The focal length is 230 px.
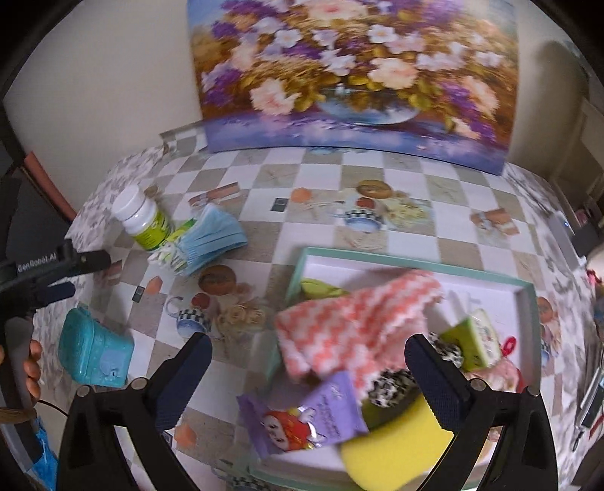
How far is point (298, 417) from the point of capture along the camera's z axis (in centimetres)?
13.9

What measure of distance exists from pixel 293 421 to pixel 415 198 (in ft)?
1.011

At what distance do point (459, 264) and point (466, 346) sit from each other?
0.414 ft

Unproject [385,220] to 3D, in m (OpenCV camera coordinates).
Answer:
(0.102, -0.059, 0.282)

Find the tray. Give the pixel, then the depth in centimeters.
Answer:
(415, 264), 22.0 centimeters

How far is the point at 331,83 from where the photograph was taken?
0.940ft

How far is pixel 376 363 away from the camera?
0.534 feet

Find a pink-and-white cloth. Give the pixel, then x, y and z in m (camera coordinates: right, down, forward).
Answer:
[355, 317], at (0.044, 0.046, 0.202)

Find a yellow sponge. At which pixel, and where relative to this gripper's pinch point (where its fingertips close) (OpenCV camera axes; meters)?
[392, 445], offset (0.065, 0.099, -0.002)

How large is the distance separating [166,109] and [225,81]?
0.835 ft

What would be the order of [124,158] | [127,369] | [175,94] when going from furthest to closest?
[124,158] → [175,94] → [127,369]

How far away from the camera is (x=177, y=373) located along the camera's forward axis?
0.070 m

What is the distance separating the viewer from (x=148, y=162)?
466mm

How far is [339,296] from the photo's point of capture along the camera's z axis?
0.713ft

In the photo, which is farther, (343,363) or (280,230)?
(280,230)

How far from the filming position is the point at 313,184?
32.6 centimetres

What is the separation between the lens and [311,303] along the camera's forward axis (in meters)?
0.193

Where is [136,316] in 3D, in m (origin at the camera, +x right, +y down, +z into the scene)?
(-0.237, 0.070, 0.255)

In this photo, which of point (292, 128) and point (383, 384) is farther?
point (292, 128)

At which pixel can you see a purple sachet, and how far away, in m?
[302, 419], 0.139 m

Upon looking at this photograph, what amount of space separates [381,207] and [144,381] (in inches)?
12.01
